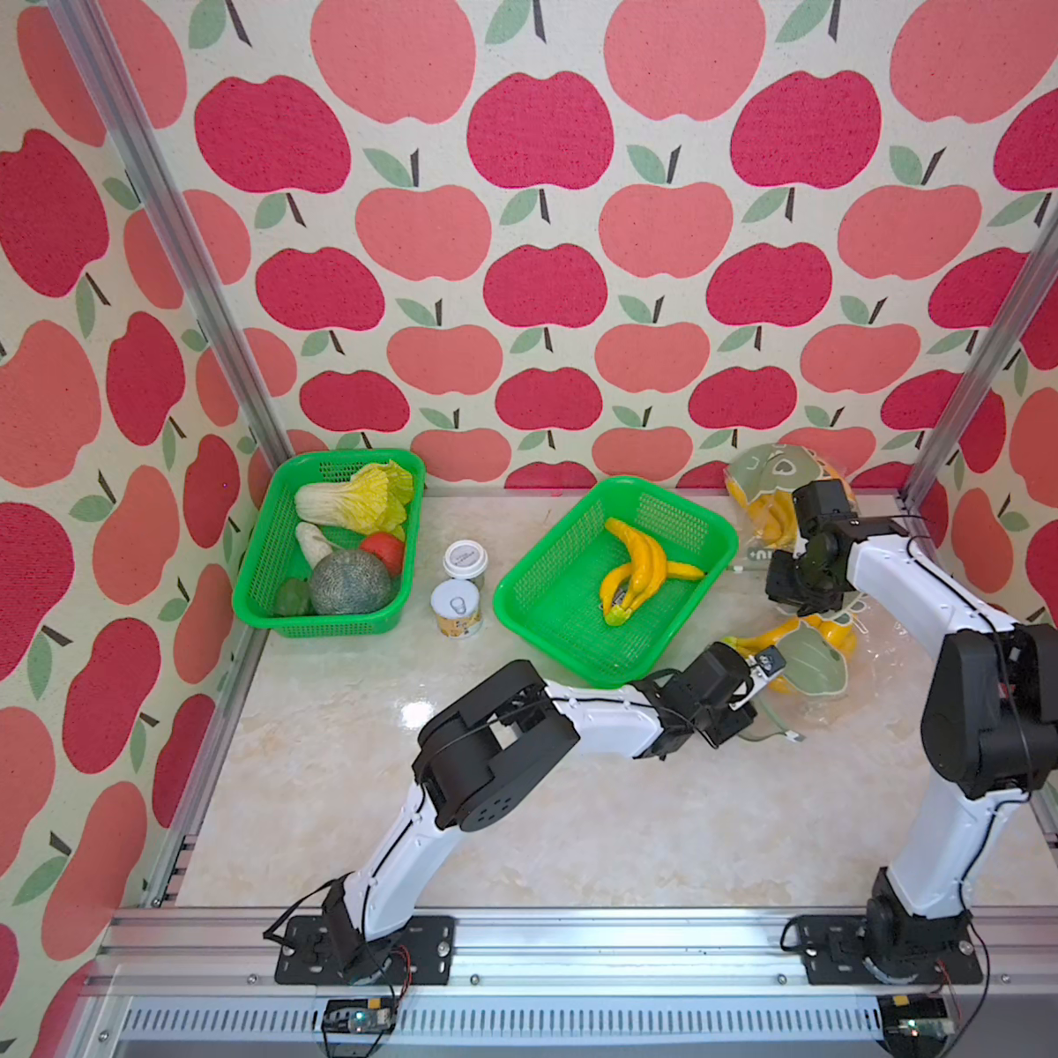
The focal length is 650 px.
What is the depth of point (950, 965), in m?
0.74
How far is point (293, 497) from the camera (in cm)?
114.2
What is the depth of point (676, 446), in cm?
120.3
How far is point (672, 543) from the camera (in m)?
1.14
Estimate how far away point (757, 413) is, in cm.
114.2
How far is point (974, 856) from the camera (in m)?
0.59
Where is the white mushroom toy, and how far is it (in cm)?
(313, 546), 110.0 cm
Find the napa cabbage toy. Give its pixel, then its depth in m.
(376, 499), 1.086 m
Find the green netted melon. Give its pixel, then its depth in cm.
(348, 582), 96.0 cm
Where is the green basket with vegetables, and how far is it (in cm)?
(333, 544), 111.6 cm
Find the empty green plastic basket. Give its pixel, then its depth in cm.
(553, 593), 107.7 cm
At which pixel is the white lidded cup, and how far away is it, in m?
(465, 560), 1.048 m
